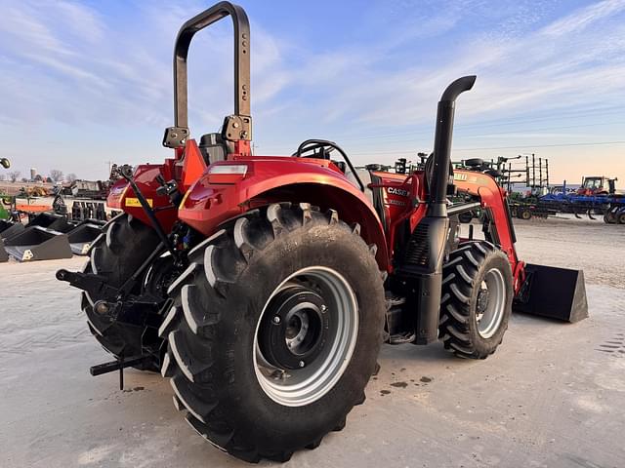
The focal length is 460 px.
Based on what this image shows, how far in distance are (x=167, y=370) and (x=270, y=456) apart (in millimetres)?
683

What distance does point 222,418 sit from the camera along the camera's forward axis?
204 centimetres

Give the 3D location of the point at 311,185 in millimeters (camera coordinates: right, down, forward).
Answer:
(-9, -286, 2701)

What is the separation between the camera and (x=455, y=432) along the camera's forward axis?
268 cm

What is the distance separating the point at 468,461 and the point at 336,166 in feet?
6.89

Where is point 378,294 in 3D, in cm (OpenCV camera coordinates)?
(38, 36, 266)

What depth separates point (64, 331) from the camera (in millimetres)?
4449

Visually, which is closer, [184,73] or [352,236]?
[352,236]

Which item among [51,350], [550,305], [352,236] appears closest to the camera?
[352,236]

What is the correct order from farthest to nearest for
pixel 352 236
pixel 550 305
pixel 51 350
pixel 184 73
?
1. pixel 550 305
2. pixel 51 350
3. pixel 184 73
4. pixel 352 236

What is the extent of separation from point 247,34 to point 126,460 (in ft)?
7.87

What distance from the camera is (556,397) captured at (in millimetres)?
3166

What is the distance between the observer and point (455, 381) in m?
3.43

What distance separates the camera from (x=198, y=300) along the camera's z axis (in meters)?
2.02

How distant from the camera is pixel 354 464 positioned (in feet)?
7.66

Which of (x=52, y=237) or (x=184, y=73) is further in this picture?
(x=52, y=237)

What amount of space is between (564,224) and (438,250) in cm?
1998

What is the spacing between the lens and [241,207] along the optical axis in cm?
227

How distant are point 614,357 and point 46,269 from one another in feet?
26.4

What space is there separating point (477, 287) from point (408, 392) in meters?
1.02

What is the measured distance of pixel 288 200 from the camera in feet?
9.20

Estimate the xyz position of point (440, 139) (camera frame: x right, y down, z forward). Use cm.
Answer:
(99, -73, 352)

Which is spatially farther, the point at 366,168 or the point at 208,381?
the point at 366,168
